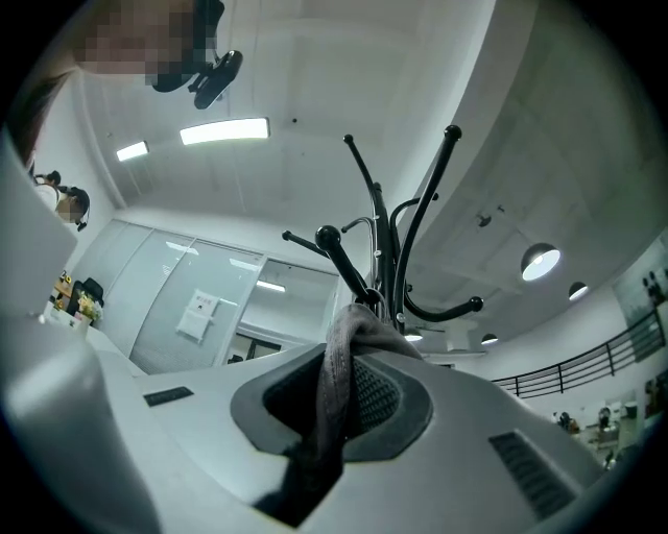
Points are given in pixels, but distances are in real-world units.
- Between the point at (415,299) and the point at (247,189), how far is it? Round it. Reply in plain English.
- The distance of the point at (247,189) from the point at (415,299) is about 4.2m.
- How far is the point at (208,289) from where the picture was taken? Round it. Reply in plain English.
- The point at (208,289) appears at a camera distance of 1.4m.
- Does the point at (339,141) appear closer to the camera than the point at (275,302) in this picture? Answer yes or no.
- Yes.
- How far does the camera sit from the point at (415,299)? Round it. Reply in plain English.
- From the viewpoint of this photo, the point at (415,299) is 3.6m away.
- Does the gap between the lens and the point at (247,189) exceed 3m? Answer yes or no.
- No.
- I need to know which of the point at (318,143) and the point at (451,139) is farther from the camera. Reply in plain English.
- Of the point at (318,143) and the point at (451,139), the more distant from the viewpoint is the point at (318,143).
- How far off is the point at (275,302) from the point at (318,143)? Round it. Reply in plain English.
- Between the point at (318,143) and the point at (275,302), the distance is 3.7m.
